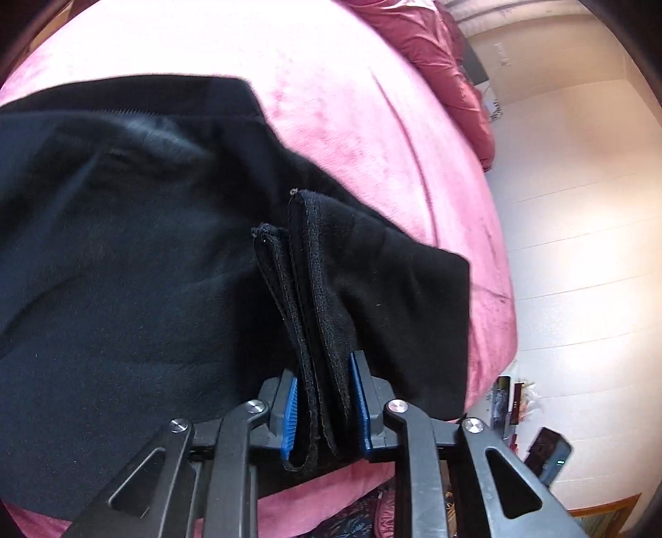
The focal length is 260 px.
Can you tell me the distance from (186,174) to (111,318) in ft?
0.265

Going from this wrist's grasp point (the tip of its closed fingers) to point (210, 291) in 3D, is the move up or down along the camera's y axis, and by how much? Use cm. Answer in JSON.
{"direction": "up", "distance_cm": 3.3}

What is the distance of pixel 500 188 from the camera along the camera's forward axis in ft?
5.037

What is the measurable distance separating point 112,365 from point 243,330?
2.70 inches

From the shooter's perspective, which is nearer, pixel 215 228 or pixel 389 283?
pixel 215 228

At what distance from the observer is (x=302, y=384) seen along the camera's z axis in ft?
0.335

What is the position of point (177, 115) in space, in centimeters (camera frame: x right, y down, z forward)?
(-8.3, -9.8, 10.0)

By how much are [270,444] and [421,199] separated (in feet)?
1.113

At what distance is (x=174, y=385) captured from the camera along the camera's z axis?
9.4 centimetres

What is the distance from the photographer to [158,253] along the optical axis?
3.91 inches

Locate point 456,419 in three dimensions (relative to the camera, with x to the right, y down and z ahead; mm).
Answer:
(157, 156, 247)

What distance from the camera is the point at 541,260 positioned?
4.199 ft

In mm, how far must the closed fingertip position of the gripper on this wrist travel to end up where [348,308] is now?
33

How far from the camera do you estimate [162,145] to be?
9.4 cm

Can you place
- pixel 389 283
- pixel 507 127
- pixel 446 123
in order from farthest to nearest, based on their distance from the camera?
pixel 507 127 → pixel 446 123 → pixel 389 283

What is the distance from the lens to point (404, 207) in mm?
277

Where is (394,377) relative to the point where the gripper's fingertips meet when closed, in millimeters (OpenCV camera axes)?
(52, 31, 47)

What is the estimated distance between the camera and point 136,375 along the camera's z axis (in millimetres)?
83

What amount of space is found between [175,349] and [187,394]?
0.021m

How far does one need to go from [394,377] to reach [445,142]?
0.654m

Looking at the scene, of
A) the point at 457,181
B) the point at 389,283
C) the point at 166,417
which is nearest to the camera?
the point at 166,417

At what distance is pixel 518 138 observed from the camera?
4.551 ft

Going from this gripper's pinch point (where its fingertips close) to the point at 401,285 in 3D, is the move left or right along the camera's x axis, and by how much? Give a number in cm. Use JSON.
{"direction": "right", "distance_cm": 5.8}

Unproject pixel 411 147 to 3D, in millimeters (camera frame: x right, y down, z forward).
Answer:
(137, -225, 342)

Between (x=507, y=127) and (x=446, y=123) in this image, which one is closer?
(x=446, y=123)

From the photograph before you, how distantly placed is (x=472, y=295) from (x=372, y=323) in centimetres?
37.7

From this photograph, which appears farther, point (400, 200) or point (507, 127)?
point (507, 127)
